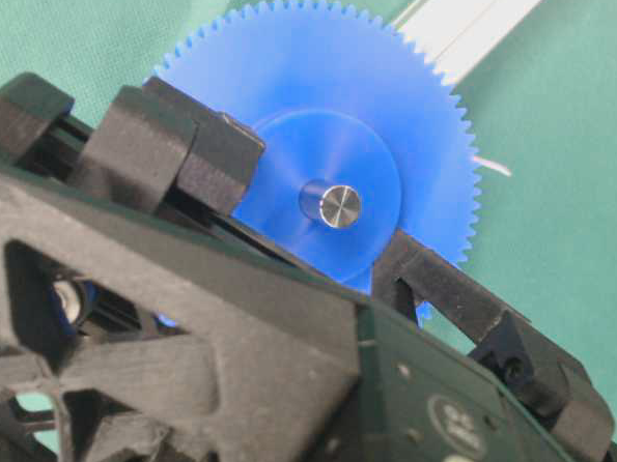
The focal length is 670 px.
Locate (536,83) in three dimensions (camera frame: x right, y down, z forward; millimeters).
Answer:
(83, -54, 247)

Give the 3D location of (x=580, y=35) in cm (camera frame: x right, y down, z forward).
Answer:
(9.8, -7.1, 24.5)

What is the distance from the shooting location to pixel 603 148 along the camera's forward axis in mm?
248

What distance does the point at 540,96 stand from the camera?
248mm

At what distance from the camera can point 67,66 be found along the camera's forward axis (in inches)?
9.72

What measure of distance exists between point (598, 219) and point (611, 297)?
3.0 cm

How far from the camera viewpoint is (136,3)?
243mm

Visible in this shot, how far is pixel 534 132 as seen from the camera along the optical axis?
0.817 feet

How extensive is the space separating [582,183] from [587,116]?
2.5cm

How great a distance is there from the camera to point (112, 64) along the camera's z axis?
24.5 centimetres

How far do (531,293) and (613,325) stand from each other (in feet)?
0.11

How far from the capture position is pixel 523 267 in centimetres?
25.4

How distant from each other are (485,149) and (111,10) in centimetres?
14.6

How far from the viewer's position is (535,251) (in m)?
0.25

